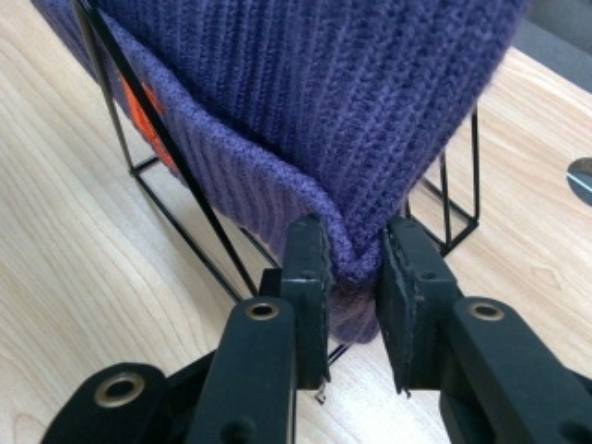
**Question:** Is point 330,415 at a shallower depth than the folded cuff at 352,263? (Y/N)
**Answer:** N.

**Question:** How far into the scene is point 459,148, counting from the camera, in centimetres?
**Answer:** 30.6 centimetres.

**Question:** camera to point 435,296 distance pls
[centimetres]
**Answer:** 6.7 centimetres.

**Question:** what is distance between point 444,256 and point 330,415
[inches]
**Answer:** 4.8 inches.

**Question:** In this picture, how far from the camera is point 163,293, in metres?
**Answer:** 0.251 metres.

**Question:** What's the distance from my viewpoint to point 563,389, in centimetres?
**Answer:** 4.6 centimetres.

